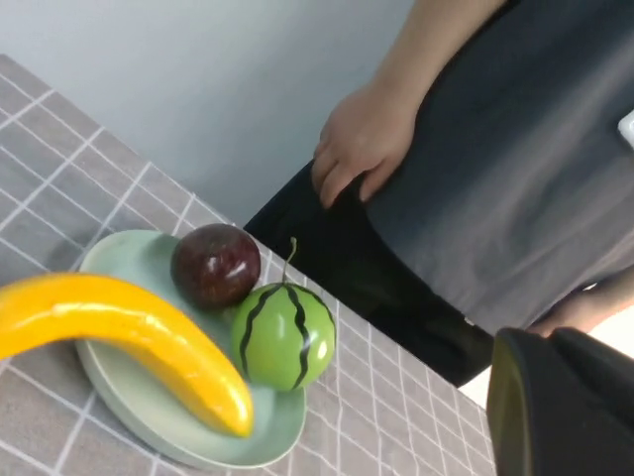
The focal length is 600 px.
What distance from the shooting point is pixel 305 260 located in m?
0.748

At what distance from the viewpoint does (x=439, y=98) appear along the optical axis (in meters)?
0.612

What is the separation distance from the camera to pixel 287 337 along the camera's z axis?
0.413 metres

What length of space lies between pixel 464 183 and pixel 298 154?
375mm

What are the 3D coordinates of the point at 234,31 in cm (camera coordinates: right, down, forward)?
(-10.6, -29.3, 80.5)

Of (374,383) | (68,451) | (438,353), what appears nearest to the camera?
(68,451)

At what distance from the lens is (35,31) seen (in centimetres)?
78.5

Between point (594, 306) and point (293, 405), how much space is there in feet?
1.552

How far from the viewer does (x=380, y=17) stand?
31.94 inches

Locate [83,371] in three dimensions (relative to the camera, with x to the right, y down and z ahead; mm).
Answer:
(-132, 69, 347)

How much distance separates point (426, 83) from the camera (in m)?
0.584

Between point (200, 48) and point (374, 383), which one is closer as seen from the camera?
point (374, 383)

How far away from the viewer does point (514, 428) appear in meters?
0.075

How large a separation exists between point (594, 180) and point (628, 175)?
0.107 ft

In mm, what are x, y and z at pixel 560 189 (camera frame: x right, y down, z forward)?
(249, -62, 611)

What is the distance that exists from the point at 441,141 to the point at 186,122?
0.424m

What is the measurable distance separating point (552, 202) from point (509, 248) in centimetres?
6.4

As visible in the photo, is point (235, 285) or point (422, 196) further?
point (422, 196)

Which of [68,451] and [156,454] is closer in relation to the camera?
[68,451]

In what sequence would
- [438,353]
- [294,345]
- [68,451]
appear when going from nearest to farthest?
1. [68,451]
2. [294,345]
3. [438,353]

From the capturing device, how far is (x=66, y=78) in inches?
32.64

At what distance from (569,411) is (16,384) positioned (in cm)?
30.1

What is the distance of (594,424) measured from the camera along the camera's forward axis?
0.075 metres
